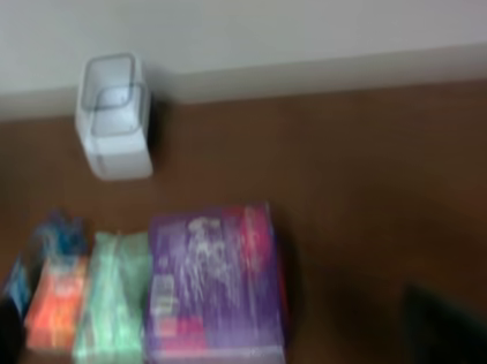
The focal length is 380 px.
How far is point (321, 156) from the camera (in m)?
0.427
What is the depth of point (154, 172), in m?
0.466
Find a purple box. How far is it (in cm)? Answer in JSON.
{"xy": [215, 321], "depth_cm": 28.9}
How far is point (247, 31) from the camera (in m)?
0.508
